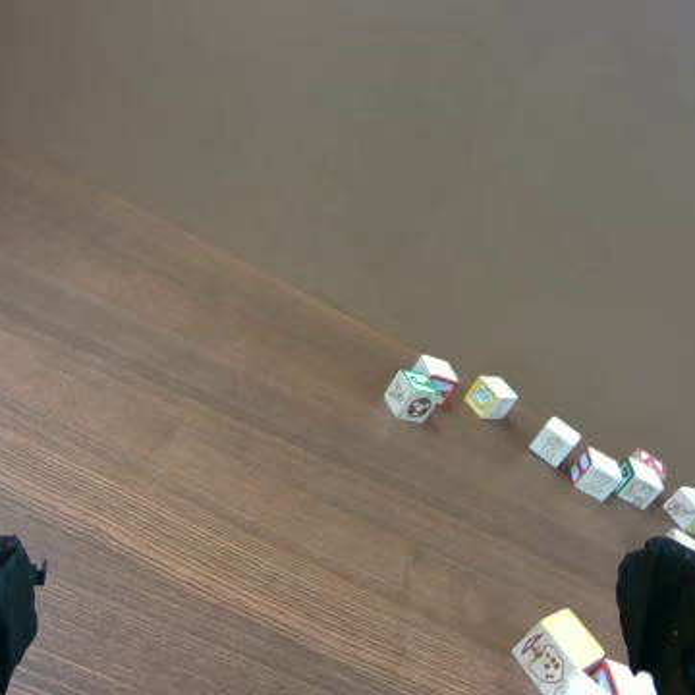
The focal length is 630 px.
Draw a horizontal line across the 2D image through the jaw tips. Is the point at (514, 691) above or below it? below
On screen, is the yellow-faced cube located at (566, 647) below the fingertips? yes
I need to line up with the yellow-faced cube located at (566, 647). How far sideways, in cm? 12.1 to the right
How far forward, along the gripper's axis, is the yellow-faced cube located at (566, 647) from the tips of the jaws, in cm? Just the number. 15.5
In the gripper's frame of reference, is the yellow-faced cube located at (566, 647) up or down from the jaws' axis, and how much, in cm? 21.4 down
